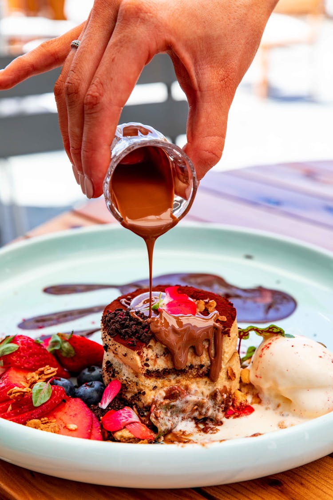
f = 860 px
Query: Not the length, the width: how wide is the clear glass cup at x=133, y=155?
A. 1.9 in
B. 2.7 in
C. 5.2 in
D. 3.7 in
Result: A
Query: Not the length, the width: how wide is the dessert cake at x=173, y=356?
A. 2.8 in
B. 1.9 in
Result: A
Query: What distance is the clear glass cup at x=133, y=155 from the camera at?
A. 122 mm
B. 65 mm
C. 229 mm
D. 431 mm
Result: D
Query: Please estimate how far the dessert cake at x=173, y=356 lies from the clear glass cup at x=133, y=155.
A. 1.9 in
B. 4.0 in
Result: B
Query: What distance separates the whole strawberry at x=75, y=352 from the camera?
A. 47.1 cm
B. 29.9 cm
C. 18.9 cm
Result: A
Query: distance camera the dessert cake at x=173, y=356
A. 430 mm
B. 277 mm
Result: A
